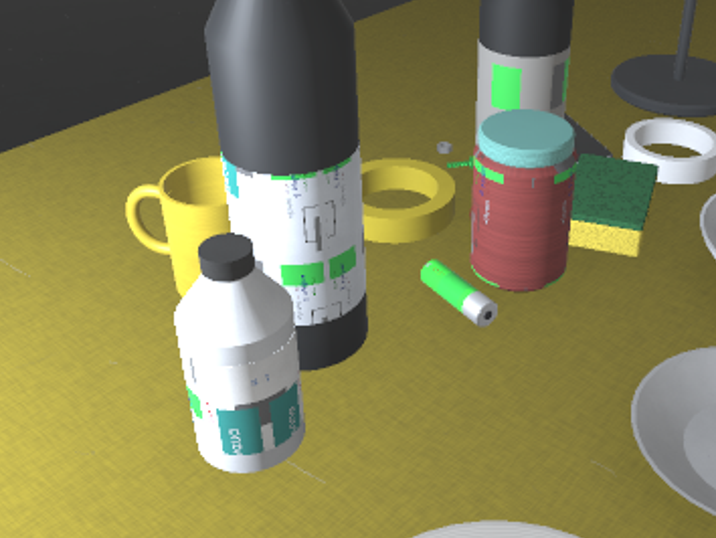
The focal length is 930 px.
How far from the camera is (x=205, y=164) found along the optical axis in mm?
729

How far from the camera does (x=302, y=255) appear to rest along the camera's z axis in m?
0.598

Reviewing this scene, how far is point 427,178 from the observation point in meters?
0.831

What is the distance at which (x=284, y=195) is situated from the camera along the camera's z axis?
0.572 metres

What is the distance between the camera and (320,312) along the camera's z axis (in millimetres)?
626

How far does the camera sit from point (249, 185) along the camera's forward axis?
575 mm

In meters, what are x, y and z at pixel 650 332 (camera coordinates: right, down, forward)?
(0.215, 0.047, 0.667)

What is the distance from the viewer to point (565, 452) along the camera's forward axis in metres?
0.576

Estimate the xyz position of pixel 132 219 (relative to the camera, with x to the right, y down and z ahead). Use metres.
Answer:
(-0.172, -0.039, 0.736)

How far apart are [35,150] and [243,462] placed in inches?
19.67

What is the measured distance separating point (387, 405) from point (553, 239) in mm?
182

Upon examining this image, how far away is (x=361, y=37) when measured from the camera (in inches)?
46.17
